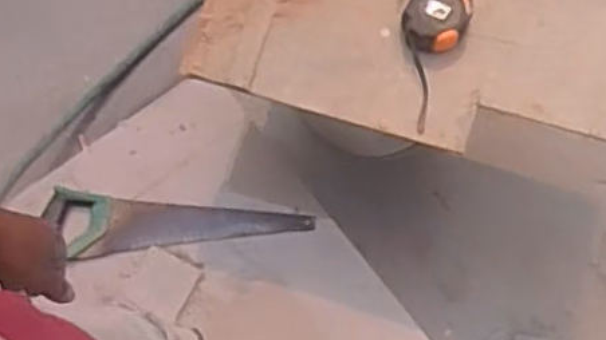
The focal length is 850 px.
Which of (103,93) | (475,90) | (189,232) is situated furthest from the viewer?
(103,93)

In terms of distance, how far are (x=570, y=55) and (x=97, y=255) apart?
2.572ft

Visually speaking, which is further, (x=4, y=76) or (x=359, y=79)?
(x=4, y=76)

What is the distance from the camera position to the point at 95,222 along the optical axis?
1.391 meters

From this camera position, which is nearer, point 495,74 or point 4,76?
point 495,74

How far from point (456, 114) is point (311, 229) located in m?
0.364

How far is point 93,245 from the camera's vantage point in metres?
1.376

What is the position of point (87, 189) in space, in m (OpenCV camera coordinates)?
(-0.354, 0.033, 1.417)

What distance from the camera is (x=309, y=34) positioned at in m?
1.193

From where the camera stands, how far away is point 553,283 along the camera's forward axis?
1.428 metres

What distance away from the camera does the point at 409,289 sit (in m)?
1.437

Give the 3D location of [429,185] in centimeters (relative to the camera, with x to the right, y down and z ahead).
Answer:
(22.1, 2.7, 147.9)

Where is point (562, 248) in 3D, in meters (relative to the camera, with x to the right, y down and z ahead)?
(0.449, 0.136, 1.454)

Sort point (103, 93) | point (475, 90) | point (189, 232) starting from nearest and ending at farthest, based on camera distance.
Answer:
point (475, 90) < point (189, 232) < point (103, 93)

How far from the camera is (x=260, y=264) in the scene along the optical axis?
138.3cm

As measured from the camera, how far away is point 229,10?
119.5 cm

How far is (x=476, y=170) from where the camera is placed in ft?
4.903

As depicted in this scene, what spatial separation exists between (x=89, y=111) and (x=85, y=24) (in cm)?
19.6

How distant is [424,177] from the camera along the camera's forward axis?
148.1cm

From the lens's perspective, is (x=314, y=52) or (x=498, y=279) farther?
(x=498, y=279)

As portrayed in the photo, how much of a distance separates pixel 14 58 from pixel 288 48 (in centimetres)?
65.4

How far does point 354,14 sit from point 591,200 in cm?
58.9

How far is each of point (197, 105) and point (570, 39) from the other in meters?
0.619
